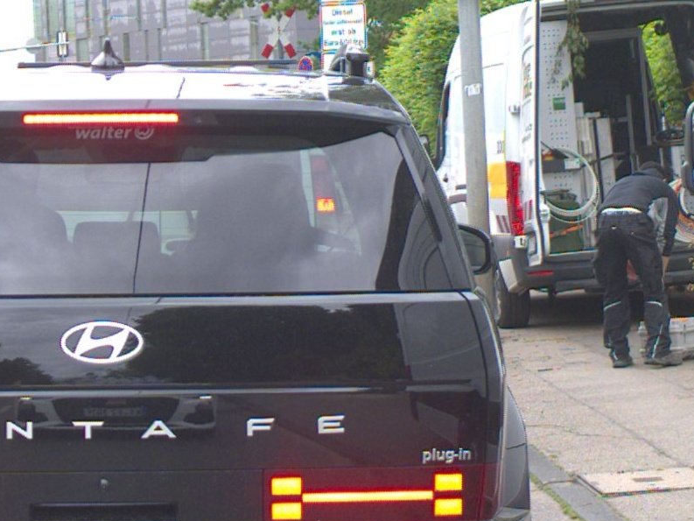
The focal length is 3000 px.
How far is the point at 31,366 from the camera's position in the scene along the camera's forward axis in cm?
600

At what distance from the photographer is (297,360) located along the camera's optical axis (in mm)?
6032

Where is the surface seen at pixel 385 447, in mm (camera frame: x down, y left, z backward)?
(372, -77, -6029)

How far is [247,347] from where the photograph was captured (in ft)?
19.9

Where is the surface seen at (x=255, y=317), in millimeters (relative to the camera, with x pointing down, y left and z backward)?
(114, 184, -6014)

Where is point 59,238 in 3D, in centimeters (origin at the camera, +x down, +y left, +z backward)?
(-6, 77, -797)

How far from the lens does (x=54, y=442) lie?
610 centimetres

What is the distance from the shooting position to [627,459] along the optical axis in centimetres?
1456

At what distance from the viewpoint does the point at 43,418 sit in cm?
574

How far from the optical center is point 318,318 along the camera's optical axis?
6.11m

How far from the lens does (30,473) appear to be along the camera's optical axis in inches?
239

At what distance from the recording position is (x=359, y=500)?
6.09 meters
